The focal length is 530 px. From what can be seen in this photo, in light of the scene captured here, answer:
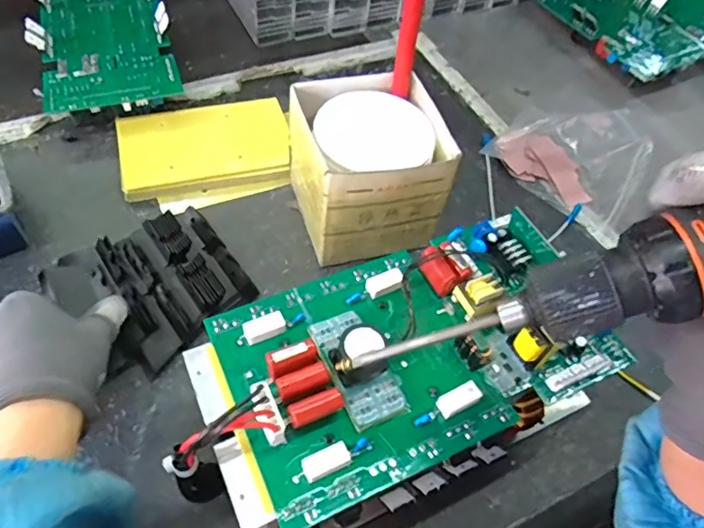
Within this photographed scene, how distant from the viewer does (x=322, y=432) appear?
0.904 feet

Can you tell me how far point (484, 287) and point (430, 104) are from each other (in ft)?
0.618

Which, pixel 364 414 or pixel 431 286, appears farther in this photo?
pixel 431 286

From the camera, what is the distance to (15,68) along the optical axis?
22.83 inches

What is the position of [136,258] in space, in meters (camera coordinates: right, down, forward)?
(-0.174, -0.005, 0.422)

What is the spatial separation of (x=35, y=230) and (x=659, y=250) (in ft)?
1.538

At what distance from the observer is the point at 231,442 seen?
0.276 metres

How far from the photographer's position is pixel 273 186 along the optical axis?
0.512 m

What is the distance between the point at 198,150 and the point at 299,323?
0.279m

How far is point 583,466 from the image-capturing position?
379 millimetres

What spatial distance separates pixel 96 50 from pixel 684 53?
2.466 ft

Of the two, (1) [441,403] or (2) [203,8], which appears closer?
(1) [441,403]

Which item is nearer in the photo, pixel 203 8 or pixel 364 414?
pixel 364 414

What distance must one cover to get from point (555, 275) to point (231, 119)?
42.6 centimetres

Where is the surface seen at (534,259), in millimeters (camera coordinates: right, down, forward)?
(118, -3, 343)

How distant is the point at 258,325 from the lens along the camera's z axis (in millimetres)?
301

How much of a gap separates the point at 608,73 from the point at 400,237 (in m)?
0.467

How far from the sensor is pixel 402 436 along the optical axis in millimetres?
278

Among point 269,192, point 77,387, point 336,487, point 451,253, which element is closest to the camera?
point 336,487

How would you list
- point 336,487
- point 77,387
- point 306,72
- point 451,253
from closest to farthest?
point 336,487
point 77,387
point 451,253
point 306,72

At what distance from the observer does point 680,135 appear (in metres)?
0.683

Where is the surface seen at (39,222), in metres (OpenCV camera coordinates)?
(-0.277, -0.037, 0.462)

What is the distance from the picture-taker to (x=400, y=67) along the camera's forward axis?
17.30 inches
